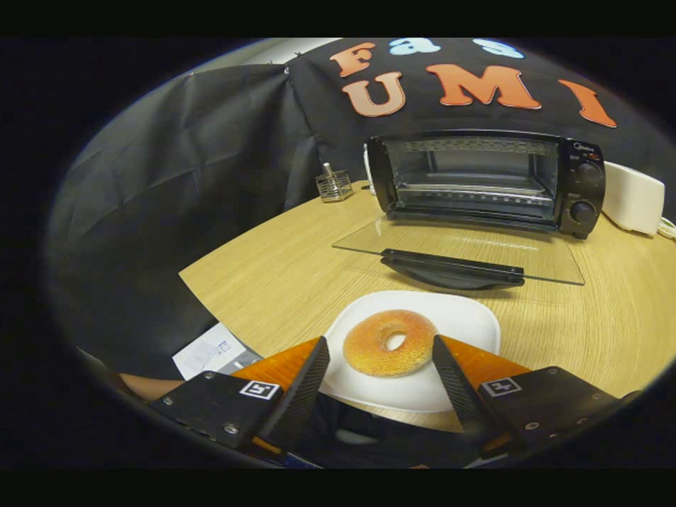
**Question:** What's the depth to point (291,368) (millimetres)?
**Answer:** About 94 millimetres

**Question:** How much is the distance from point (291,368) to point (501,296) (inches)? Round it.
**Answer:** About 9 inches

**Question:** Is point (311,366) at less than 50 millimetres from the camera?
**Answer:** No

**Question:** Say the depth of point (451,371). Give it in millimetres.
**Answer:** About 77 millimetres

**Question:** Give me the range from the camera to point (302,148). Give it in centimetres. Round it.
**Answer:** About 84 centimetres

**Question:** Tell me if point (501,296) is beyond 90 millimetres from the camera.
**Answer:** Yes

